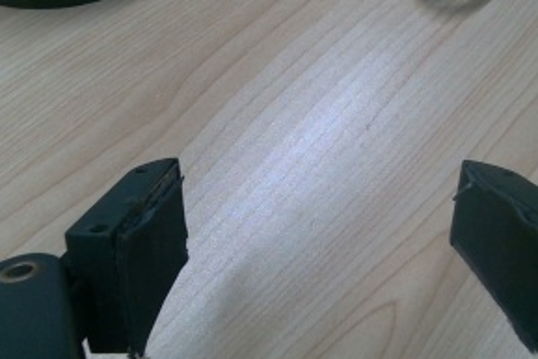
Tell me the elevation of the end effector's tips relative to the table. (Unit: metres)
0.051 m

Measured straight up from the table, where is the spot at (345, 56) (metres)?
0.000 m

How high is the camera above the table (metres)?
0.150 m

